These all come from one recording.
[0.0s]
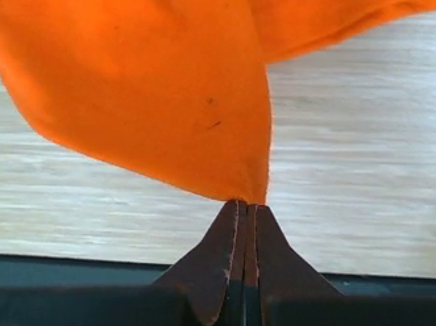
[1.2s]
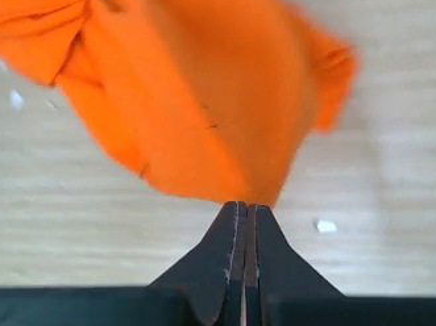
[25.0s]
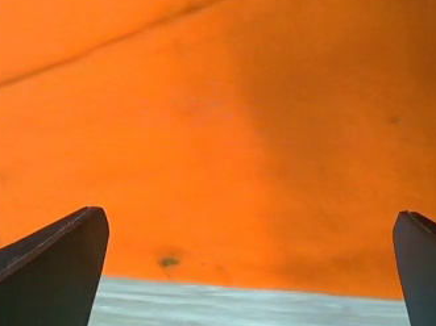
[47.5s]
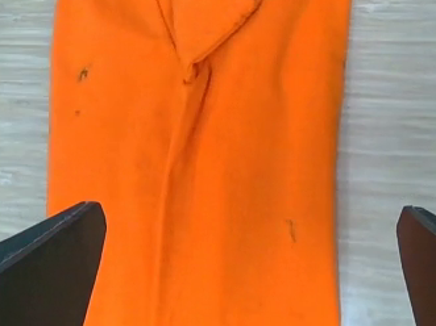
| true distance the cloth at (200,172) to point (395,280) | 13 cm |
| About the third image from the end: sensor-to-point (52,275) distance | 52 cm |
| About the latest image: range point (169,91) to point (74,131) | 7 cm |
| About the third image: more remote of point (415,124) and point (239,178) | point (239,178) |
